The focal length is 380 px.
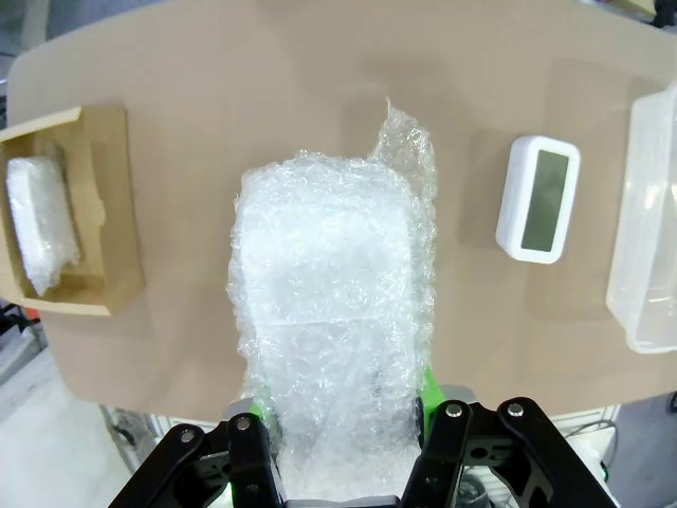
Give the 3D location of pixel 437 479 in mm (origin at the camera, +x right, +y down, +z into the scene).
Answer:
(22, 50, 76)

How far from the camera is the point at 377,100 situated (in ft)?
1.28

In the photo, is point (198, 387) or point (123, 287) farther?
point (198, 387)

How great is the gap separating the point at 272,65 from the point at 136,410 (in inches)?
22.35

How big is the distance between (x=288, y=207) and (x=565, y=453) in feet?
0.32

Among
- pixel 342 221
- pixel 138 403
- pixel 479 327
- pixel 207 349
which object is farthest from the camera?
pixel 138 403

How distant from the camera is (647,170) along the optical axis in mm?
334

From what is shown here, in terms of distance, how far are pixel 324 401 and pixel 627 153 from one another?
0.49m

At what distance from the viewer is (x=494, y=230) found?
43.1cm

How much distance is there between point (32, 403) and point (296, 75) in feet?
5.52

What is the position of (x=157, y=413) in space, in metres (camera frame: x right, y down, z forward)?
(-0.306, 0.253, 0.552)

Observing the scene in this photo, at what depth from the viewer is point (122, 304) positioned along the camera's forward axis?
1.378ft

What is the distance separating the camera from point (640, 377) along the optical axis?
489 mm

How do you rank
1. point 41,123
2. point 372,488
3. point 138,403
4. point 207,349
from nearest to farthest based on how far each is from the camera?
point 372,488, point 41,123, point 207,349, point 138,403

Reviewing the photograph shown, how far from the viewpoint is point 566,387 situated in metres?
0.50

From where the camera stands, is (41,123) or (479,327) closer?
(41,123)

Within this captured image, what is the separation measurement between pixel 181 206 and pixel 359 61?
26.9cm

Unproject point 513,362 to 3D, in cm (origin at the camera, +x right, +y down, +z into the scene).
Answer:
(23.8, 14.2, 48.7)

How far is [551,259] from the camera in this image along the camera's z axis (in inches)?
15.37

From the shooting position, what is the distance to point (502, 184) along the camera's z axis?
41.3cm

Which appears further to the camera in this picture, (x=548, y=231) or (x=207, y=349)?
(x=207, y=349)

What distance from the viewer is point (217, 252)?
1.501 ft

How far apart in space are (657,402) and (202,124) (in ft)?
8.21
